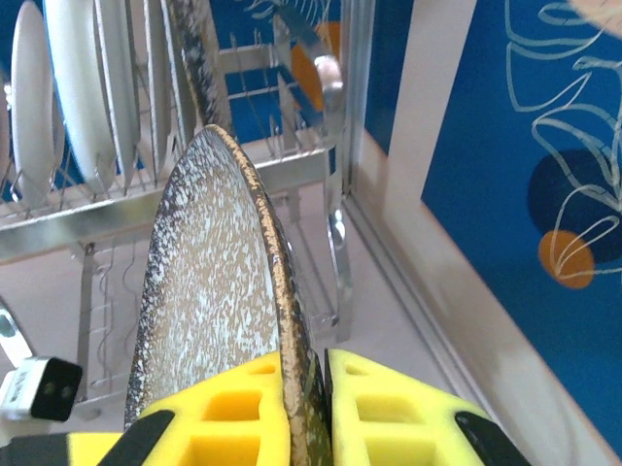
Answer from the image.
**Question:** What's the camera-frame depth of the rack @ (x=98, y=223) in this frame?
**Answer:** ~309mm

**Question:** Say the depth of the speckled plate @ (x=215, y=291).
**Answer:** ~175mm

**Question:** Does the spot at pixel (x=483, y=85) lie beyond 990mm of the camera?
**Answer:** no

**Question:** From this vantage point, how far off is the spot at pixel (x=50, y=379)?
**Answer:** ~272mm

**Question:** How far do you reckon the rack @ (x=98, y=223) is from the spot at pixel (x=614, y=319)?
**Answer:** ~456mm

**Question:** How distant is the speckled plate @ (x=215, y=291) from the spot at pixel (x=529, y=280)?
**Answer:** ~388mm

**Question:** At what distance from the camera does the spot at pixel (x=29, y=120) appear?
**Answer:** ~286mm

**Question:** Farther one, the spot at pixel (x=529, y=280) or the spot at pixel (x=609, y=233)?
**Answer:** the spot at pixel (x=529, y=280)

